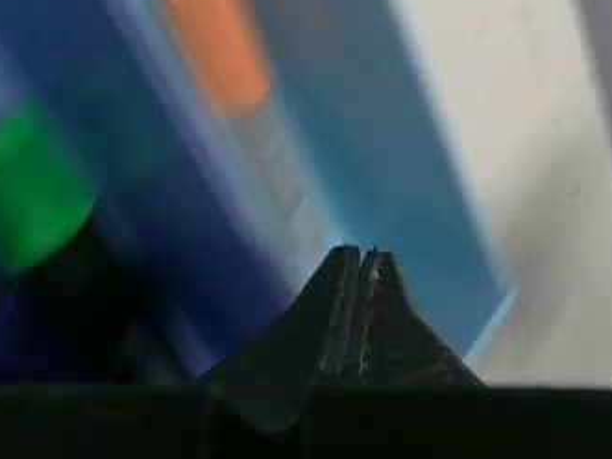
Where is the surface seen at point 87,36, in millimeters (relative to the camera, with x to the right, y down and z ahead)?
(-50, -45, 173)

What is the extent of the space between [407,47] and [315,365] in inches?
5.80

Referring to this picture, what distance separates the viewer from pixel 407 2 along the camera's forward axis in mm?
301

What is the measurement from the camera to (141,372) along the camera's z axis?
0.224 m

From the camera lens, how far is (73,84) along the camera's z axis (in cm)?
19.2

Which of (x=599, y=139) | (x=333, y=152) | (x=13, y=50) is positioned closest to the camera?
(x=13, y=50)

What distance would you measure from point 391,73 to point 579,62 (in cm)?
22.6

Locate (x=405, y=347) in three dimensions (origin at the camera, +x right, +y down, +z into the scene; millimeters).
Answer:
(13, 15, 92)

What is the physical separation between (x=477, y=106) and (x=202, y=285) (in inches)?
7.07

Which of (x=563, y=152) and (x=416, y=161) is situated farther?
(x=563, y=152)

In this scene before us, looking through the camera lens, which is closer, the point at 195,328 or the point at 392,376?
the point at 392,376

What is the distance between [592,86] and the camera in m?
0.415

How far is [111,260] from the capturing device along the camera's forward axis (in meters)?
0.206

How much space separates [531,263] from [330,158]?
0.164 metres

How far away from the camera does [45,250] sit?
0.631ft

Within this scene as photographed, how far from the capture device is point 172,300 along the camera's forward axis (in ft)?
0.778

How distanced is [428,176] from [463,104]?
0.100 meters

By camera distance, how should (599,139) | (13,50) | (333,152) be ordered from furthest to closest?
(599,139) > (333,152) > (13,50)

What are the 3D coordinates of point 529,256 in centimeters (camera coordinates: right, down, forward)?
(12.1, 1.4, 38.2)

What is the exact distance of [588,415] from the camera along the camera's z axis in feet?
0.107

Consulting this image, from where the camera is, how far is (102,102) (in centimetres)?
18.9

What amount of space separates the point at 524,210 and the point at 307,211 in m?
0.154

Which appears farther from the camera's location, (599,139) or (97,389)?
(599,139)
